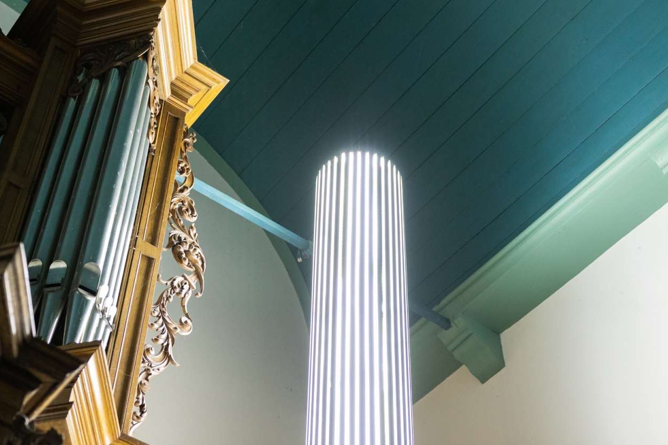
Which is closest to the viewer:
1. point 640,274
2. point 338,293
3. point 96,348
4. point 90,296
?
point 96,348

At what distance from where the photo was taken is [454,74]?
5.23 meters

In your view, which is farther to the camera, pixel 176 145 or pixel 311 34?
pixel 311 34

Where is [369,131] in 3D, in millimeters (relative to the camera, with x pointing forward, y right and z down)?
(5514, 220, -558)

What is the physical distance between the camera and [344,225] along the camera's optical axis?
404 centimetres

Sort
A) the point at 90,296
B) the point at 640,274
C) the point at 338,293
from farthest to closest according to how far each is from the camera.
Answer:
the point at 640,274 > the point at 338,293 > the point at 90,296

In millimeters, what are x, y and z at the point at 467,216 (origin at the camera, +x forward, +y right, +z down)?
(5493, 819, -39)

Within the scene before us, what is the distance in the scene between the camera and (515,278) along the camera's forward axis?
5.33 metres

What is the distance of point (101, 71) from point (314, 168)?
2.03 m

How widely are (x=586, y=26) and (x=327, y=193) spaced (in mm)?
1819

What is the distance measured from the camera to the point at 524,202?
538 cm

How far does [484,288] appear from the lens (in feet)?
17.8

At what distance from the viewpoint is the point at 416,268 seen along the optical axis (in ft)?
18.7

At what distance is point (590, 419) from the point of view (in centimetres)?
474

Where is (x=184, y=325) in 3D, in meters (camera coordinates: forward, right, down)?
(3.67, -0.62, 0.43)

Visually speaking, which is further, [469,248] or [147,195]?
[469,248]

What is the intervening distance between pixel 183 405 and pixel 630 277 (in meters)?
2.55

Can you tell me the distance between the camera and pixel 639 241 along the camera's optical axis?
5.04 m

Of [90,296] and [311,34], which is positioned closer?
[90,296]

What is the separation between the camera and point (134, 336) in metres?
3.34

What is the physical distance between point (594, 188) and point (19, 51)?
313 centimetres

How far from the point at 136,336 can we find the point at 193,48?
68.1 inches

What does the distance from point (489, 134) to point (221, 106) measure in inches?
67.8
